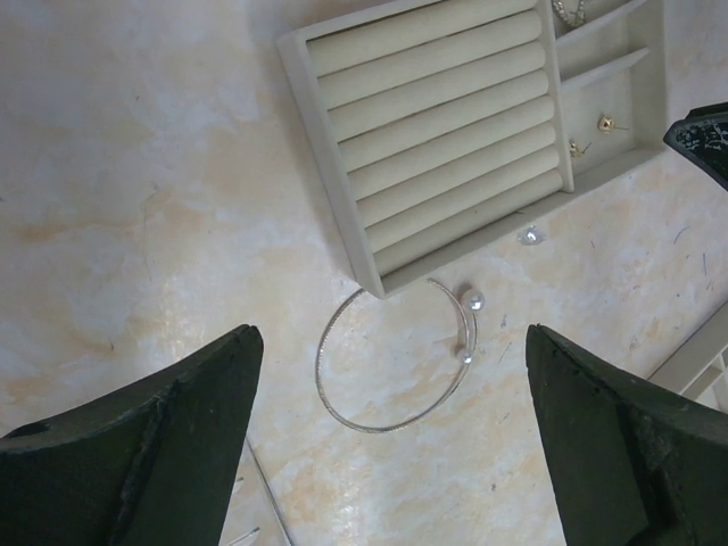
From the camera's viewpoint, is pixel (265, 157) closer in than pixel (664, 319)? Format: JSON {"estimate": true}
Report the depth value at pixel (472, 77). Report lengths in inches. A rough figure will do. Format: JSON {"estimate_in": 10}
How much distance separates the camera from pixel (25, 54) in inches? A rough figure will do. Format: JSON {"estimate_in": 8}
